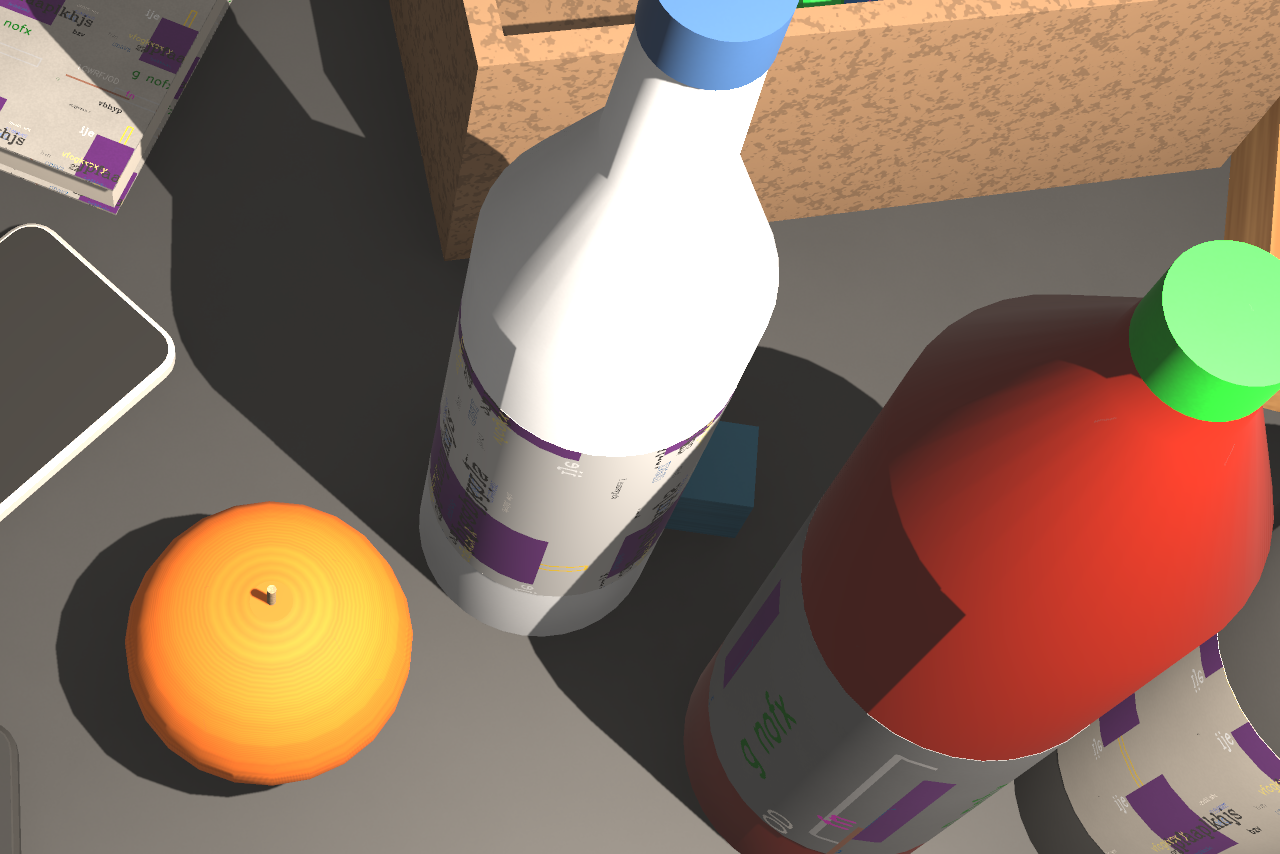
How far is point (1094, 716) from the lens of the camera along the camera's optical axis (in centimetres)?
47.2

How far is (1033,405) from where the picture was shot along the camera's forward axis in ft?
1.33

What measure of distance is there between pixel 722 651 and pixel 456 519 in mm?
88

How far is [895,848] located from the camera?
23.20 inches

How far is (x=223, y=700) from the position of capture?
0.56m

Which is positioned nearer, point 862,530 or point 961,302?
point 862,530

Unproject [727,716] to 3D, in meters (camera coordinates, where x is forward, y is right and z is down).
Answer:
(0.586, 0.025, 0.084)

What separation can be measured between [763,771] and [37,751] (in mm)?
219

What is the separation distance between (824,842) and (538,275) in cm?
20.9

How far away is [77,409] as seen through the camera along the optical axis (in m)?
0.65

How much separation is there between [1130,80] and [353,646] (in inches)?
12.95

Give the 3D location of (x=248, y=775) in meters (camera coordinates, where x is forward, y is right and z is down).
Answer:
(0.575, -0.111, 0.099)

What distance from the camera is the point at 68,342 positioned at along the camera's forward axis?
0.66m

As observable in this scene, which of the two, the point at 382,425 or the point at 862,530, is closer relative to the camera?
the point at 862,530

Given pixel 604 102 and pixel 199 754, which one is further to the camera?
pixel 604 102

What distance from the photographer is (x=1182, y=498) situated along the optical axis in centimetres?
39.6

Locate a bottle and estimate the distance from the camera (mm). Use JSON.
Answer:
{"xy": [999, 561], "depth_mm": 416}

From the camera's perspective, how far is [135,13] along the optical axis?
698 millimetres
